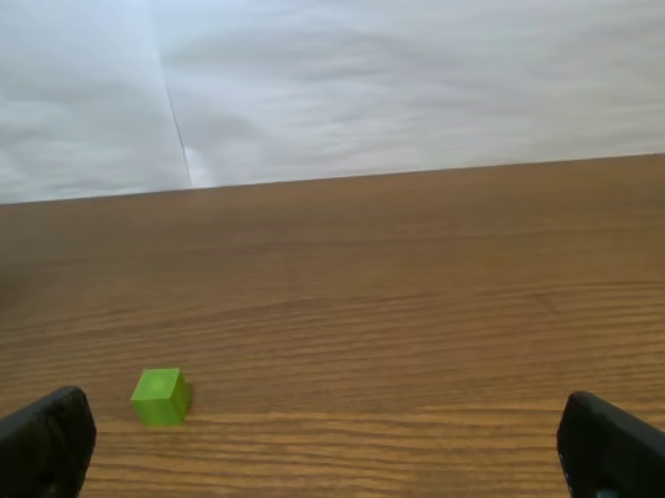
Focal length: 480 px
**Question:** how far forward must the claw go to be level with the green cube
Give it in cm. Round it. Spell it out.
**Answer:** thirteen centimetres

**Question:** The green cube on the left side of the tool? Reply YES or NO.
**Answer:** YES

